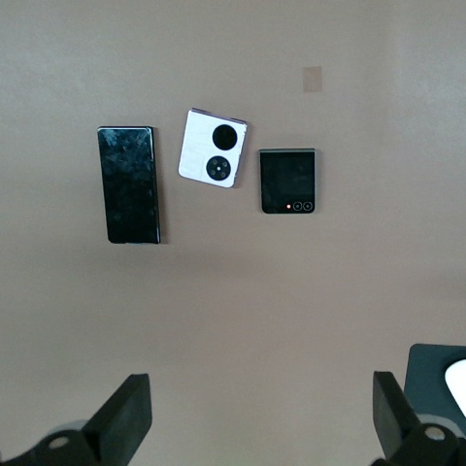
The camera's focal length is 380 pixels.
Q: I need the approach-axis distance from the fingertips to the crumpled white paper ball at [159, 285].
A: no crumpled white paper ball visible
